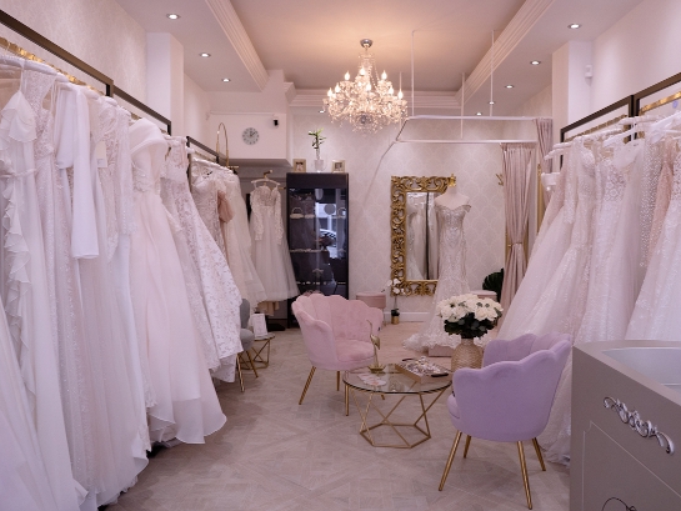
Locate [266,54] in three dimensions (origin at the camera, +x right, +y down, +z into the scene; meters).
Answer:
(-0.80, -2.20, 5.86)

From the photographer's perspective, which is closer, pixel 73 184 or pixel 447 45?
pixel 73 184

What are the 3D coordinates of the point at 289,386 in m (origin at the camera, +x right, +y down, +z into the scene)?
(-0.45, 1.15, 4.68)

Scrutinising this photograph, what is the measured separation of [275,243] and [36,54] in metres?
4.12

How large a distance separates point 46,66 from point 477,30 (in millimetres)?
4120

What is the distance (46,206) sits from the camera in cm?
214

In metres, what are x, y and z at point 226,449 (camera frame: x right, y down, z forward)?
(-0.71, 1.21, 3.36)

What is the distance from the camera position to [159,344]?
2827 mm

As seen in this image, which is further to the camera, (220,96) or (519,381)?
(220,96)

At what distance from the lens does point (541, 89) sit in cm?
620

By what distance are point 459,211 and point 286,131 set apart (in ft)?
7.91

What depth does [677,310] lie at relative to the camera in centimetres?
236

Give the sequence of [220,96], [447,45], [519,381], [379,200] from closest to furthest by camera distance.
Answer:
[519,381] < [447,45] < [220,96] < [379,200]

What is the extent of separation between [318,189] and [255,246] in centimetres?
120

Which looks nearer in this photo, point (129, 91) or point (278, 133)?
point (129, 91)

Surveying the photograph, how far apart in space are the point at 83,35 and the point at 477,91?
4472 mm

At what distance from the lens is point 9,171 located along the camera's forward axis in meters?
2.03

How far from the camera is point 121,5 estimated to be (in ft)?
12.7

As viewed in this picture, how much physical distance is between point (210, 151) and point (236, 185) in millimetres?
433

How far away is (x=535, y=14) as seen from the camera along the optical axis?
13.7ft

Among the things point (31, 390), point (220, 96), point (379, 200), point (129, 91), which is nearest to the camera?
point (31, 390)

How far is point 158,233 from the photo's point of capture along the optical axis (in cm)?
301

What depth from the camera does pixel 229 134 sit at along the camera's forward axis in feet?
21.5
